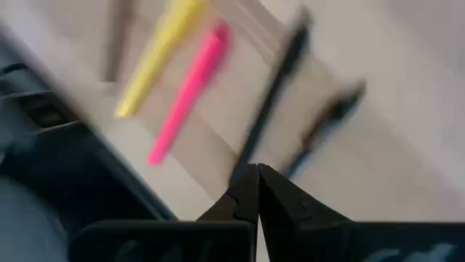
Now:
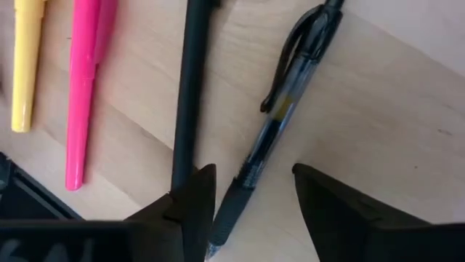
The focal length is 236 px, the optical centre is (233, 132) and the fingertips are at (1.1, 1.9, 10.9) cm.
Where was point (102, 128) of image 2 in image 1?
[185, 128]
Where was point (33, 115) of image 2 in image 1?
[138, 108]
